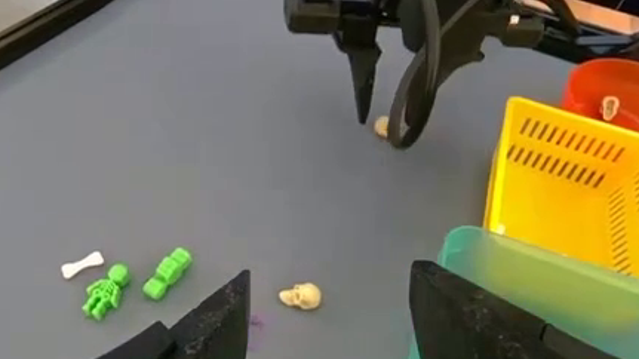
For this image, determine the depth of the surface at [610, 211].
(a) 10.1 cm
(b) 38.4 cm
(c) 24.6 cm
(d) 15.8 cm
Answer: (b)
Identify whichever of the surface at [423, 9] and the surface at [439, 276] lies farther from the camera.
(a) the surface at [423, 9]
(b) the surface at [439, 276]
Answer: (a)
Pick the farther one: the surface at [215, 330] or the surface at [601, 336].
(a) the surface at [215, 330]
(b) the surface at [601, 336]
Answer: (b)
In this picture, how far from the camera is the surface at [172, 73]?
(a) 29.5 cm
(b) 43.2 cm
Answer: (b)
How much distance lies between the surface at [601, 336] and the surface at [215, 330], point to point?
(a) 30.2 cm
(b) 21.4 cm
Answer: (a)
